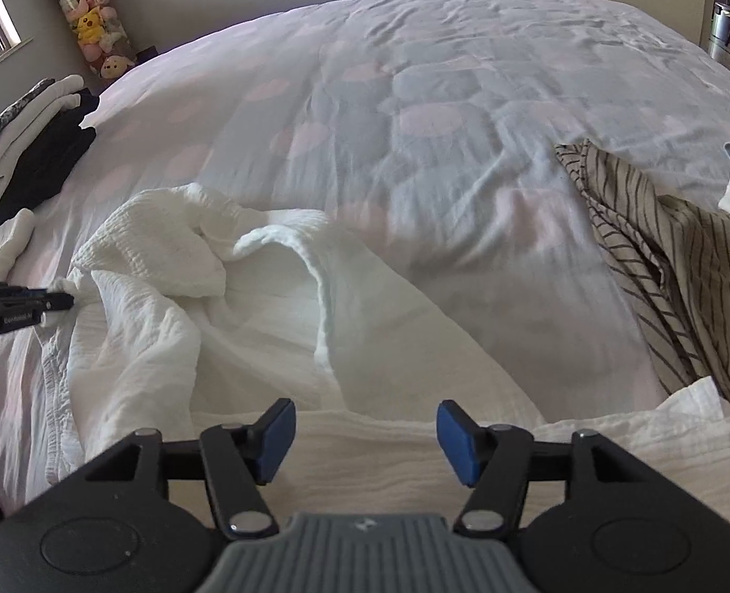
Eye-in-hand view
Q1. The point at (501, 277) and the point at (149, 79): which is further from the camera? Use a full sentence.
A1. Of the point at (501, 277) and the point at (149, 79), the camera is farther from the point at (149, 79).

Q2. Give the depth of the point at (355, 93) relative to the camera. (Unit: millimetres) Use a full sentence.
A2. Looking through the camera, the point at (355, 93) is about 458 millimetres away.

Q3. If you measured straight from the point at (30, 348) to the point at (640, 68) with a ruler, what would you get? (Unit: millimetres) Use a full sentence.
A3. The point at (30, 348) and the point at (640, 68) are 905 millimetres apart.

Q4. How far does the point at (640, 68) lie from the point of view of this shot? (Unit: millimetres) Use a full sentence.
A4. From the lens, the point at (640, 68) is about 431 millimetres away.

